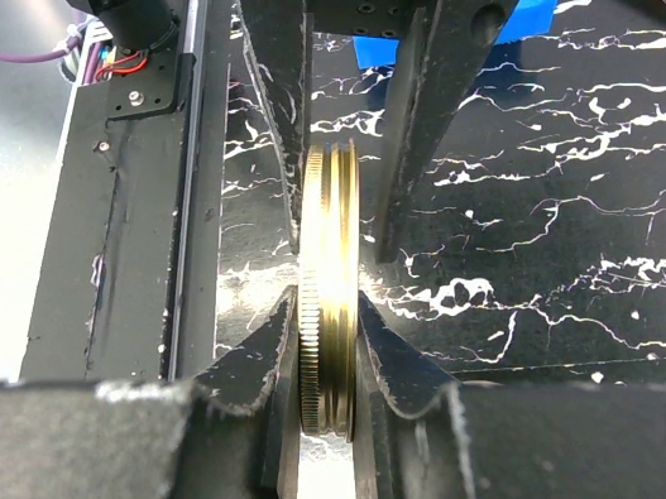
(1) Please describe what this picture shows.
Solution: Black gripper fingers surround a round, gold-coloured metallic object held on edge above a black surface with white marble-like veins, with part of a robotic mechanism and some wires visible on the left.
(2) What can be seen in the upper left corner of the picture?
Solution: There is a dark mechanical part with coloured wires beside it.
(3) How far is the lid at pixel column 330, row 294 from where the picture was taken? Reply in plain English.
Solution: I'd say 10.8cm.
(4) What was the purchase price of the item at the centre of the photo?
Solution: The photo cannot show its price.
